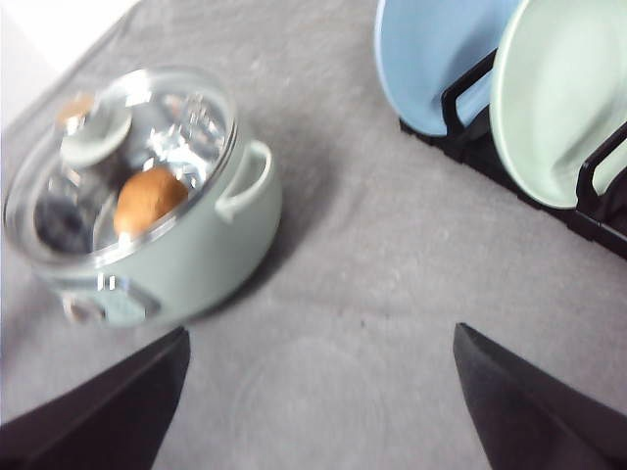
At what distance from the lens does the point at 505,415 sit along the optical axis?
0.10 meters

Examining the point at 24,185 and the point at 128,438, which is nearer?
the point at 128,438

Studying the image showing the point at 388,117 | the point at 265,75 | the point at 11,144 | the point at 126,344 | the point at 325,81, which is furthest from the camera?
the point at 11,144

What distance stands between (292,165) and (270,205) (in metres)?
0.12

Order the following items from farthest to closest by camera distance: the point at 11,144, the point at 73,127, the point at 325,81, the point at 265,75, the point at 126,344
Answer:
the point at 11,144
the point at 265,75
the point at 325,81
the point at 126,344
the point at 73,127

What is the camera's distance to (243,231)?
408mm

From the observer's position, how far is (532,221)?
16.48 inches

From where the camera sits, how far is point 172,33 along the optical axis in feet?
2.75

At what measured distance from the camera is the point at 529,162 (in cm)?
37.3

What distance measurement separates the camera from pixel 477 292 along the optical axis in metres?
0.39

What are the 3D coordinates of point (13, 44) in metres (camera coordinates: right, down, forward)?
(-0.686, -0.421, 0.981)

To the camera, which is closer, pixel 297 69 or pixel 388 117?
pixel 388 117

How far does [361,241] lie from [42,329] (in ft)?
1.25

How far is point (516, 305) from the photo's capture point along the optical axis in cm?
37.8

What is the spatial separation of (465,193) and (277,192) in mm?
195

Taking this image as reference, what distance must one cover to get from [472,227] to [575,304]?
0.11 m

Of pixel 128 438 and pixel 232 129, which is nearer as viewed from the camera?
pixel 128 438

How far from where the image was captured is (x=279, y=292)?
0.45 meters

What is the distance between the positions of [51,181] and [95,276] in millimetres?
171

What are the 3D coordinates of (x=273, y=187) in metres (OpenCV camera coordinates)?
(-0.049, -0.047, 0.452)

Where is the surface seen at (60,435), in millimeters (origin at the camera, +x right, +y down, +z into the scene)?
(-43, 33, 73)

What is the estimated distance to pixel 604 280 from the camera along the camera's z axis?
37.0 centimetres

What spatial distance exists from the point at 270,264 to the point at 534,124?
0.28 meters
